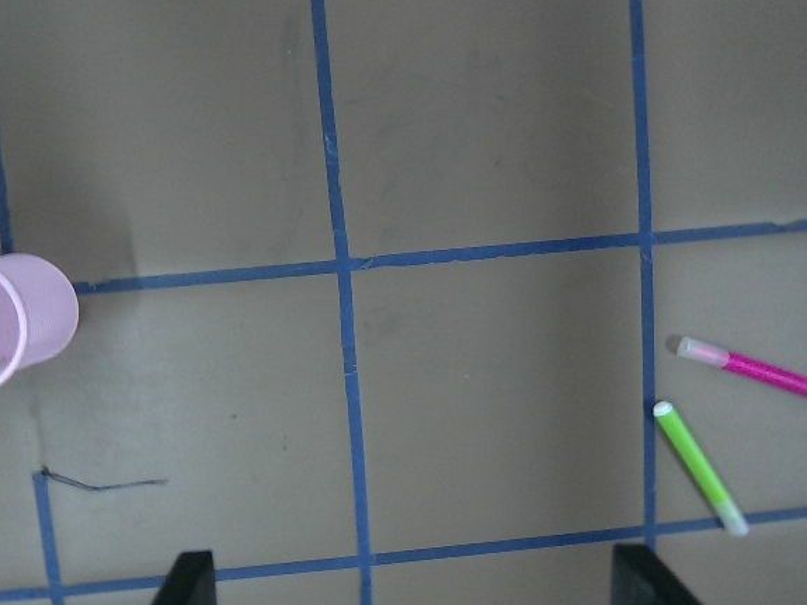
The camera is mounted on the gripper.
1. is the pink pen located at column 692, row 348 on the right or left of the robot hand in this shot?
right
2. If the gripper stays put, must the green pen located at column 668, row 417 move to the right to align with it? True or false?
false
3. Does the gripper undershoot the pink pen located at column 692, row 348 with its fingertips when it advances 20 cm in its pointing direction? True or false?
true
